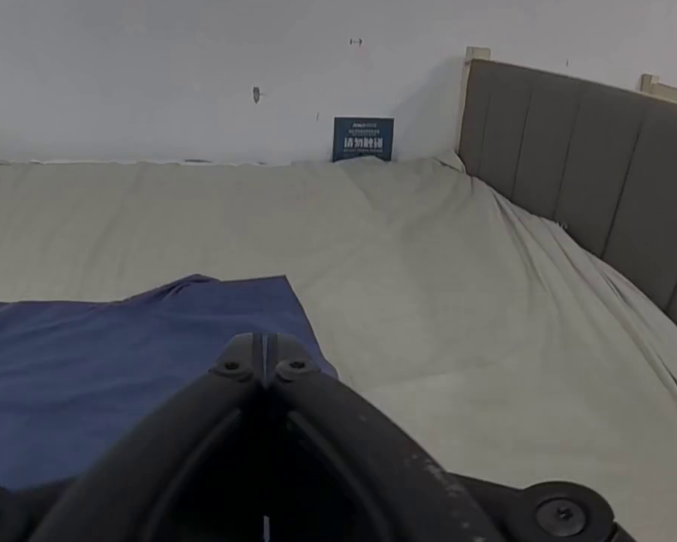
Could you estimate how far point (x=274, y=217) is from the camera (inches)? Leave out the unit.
30.9
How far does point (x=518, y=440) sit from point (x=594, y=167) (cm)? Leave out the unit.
46.4
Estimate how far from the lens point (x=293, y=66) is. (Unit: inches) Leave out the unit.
40.7
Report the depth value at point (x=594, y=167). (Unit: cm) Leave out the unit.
62.3
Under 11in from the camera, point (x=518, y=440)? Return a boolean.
false
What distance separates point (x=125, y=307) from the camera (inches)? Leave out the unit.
19.3
